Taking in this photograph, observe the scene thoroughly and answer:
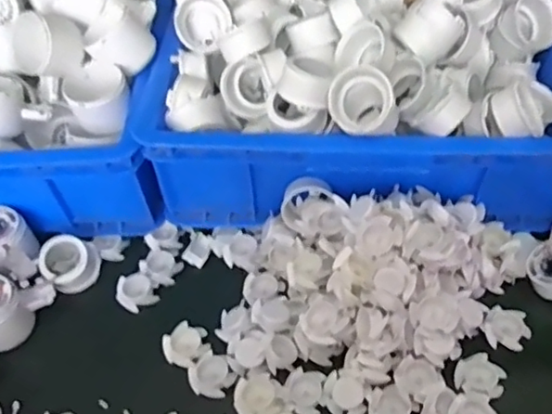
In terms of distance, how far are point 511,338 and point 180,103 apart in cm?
36.7

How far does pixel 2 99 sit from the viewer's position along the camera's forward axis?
0.565m

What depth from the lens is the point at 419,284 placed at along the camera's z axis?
0.492m

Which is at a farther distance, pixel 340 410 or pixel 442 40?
pixel 442 40

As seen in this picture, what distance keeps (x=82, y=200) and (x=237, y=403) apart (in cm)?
26.3

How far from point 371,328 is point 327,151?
161 mm

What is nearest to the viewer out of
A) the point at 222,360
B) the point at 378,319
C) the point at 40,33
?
the point at 378,319

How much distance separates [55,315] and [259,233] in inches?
8.41

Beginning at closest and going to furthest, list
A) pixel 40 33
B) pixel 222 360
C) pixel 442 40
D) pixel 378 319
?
pixel 378 319, pixel 222 360, pixel 442 40, pixel 40 33

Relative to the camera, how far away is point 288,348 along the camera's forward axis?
19.59 inches

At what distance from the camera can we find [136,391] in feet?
1.658

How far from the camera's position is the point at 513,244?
1.742 ft

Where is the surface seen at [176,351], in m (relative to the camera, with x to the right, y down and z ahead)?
(-0.089, 0.133, 0.518)

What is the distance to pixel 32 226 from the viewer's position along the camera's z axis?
613mm

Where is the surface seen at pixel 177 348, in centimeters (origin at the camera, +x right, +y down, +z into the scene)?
(-8.8, 13.1, 52.0)

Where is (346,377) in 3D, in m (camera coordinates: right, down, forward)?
(0.062, 0.147, 0.475)

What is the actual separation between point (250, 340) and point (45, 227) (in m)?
0.261

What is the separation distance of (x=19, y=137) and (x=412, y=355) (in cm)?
44.0

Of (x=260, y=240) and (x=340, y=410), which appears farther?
(x=260, y=240)

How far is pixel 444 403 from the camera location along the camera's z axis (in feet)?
1.494

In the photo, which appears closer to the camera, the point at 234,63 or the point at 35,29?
the point at 234,63

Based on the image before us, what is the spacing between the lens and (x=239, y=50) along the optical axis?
21.32 inches

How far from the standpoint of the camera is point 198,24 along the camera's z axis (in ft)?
1.987
